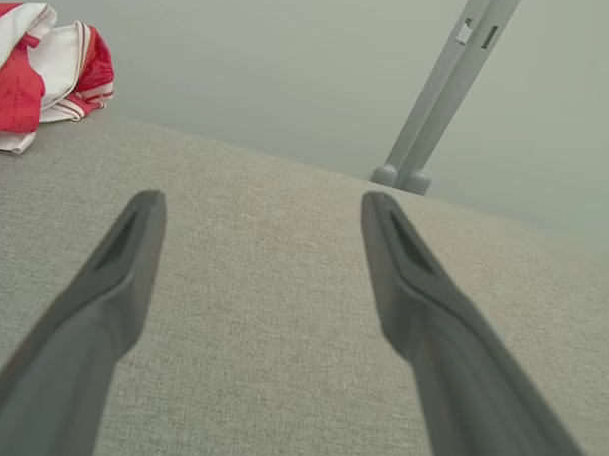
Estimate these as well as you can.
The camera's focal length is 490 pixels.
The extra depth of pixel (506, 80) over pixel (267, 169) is 29.6 centimeters.
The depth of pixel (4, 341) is 22.7 centimeters.
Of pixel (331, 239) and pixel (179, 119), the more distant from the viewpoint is pixel (179, 119).
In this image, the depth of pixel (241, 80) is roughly 68.8 centimeters.
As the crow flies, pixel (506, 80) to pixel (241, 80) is 38.4 centimeters.
